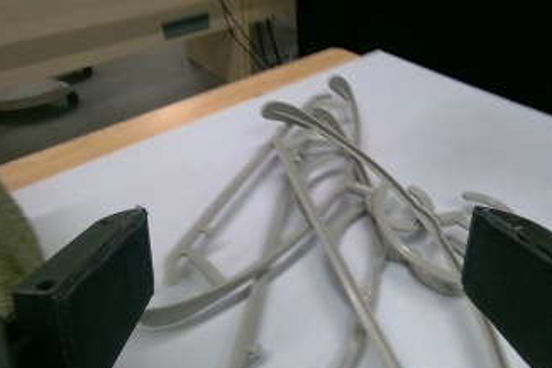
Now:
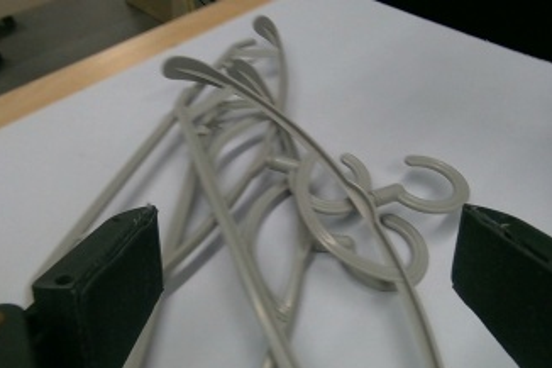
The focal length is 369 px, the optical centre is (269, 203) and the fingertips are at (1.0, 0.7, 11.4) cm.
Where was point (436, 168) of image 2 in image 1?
[488, 203]
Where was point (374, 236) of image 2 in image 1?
[440, 249]
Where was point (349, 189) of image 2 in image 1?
[418, 211]
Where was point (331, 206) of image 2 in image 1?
[402, 224]
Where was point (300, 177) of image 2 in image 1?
[377, 200]
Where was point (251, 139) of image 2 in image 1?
[330, 171]
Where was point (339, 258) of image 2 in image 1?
[411, 264]
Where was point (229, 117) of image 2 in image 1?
[312, 152]
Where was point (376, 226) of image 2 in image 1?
[442, 241]
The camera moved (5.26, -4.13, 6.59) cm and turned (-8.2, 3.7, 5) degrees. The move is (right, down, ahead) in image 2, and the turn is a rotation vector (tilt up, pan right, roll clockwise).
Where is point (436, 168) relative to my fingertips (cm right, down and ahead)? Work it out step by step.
Match in image 1: (488, 203)
Lens distortion: small
With the camera's turn undone = (488, 203) rotated by (8.2, -3.7, -5) degrees = (457, 133)
Shift in y = 133 - 168 = -35 px
Pixels from centre = 133 - 203 = -70 px
Depth = (focal length * move down - pixels from centre * move ahead) / shift = (369 * (-4.13) - (-70) * 6.59) / (-35) = (-1523.97 - (-461.3)) / (-35) = -1062.67 / (-35) = 30.4 cm
Right of the camera = (x - centre x) * depth / focal length = (436 - 269) * 30.4 / 369 = 13.8 cm
Down from the camera = (y - centre y) * depth / focal length = (168 - 203) * 30.4 / 369 = -2.9 cm
From the fingertips = (right, down, depth) - fingertips = (13.8, -2.9, 30.4) - (1.0, 0.7, 11.4) = (12.8, -3.6, 19.0) cm
Between the fingers? no
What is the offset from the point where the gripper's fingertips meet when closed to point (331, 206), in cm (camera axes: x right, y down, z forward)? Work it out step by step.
Match in image 1: (402, 224)
Lens distortion: small
With the camera's turn undone = (402, 224) rotated by (8.2, -3.7, -5) degrees = (375, 161)
Shift in y = 161 - 206 = -45 px
Pixels from centre = 161 - 203 = -42 px
Depth = (focal length * move down - pixels from centre * move ahead) / shift = (369 * (-4.13) - (-42) * 6.59) / (-45) = (-1523.97 - (-276.78)) / (-45) = -1247.19 / (-45) = 27.7 cm
Right of the camera = (x - centre x) * depth / focal length = (331 - 269) * 27.7 / 369 = 4.7 cm
Down from the camera = (y - centre y) * depth / focal length = (206 - 203) * 27.7 / 369 = 0.2 cm
From the fingertips = (right, down, depth) - fingertips = (4.7, 0.2, 27.7) - (1.0, 0.7, 11.4) = (3.7, -0.5, 16.3) cm
Between the fingers? no
